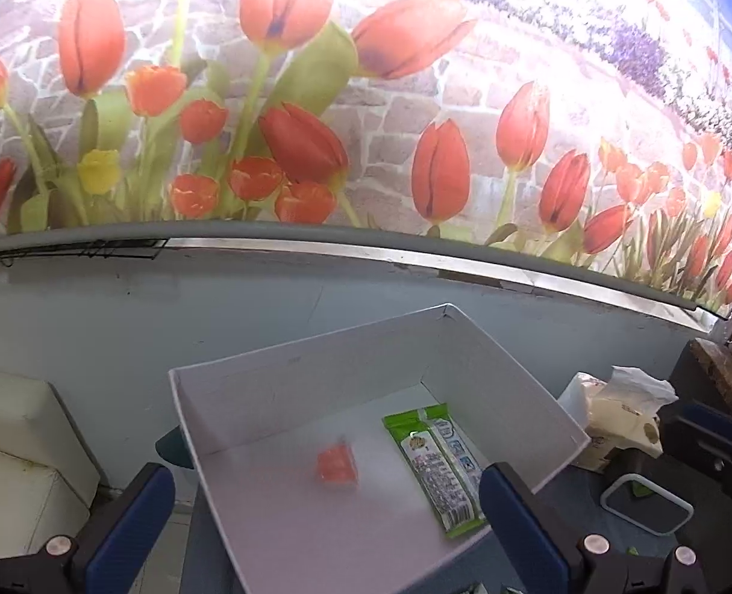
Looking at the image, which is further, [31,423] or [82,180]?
[31,423]

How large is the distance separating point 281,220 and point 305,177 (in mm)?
47

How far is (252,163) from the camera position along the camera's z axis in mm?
311

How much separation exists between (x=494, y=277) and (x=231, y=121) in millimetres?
351

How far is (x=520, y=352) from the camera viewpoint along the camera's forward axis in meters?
0.51

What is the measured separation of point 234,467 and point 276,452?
0.149 ft

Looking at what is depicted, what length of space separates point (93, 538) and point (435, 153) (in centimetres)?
35.9

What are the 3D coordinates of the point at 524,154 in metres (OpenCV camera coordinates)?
(0.161, -0.148, 0.333)

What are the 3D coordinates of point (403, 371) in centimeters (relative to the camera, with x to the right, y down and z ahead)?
(4.3, 8.2, 40.8)

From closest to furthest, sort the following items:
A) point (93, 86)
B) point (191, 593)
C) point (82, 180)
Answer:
1. point (191, 593)
2. point (93, 86)
3. point (82, 180)

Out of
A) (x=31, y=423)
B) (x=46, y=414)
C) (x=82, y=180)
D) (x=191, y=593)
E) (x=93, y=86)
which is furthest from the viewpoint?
(x=46, y=414)

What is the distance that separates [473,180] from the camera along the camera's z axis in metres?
0.34

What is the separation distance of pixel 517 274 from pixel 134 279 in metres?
0.50

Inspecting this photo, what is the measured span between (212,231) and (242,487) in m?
0.24

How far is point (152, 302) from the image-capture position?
0.42m

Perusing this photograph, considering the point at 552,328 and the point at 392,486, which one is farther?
the point at 552,328

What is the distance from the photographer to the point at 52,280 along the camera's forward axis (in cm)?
37.9

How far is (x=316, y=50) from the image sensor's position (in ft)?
0.88

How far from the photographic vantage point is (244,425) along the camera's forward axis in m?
0.31

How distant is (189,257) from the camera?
402 mm

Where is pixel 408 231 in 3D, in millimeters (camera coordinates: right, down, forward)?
(42, -65, 362)

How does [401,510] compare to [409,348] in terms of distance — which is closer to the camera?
[401,510]

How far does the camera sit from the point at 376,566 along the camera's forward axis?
0.820ft
